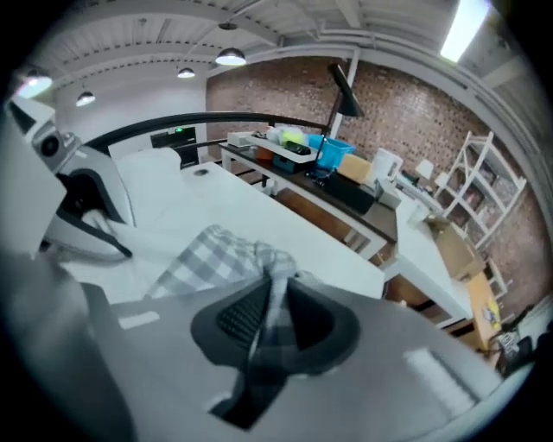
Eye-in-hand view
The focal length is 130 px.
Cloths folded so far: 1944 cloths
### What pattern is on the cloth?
Grey and white checks

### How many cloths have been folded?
1944 cloths

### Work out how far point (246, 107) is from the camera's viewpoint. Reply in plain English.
Looking through the camera, point (246, 107) is about 3.15 m away.

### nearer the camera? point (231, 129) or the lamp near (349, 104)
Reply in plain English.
Of the two, point (231, 129) and the lamp near (349, 104), the one nearest the camera is the lamp near (349, 104).

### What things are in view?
A gripper holding a cloth, a white table, a desk with bins and a black lamp, white shelves and hanging lights are in view.

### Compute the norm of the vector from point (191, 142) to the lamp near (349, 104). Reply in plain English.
Straight-line distance, point (191, 142) to the lamp near (349, 104): 7.15 m.

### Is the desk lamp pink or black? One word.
Black

